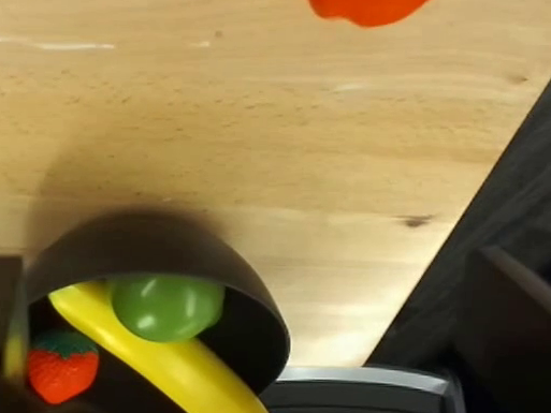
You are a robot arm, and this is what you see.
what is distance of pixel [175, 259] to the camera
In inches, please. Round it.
15 inches

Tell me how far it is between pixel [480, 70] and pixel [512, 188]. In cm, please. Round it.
133 centimetres

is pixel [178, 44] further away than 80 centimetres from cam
no

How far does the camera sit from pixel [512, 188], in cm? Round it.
167 centimetres

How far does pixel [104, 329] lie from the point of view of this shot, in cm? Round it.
44 centimetres

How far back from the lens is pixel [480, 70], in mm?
391 millimetres

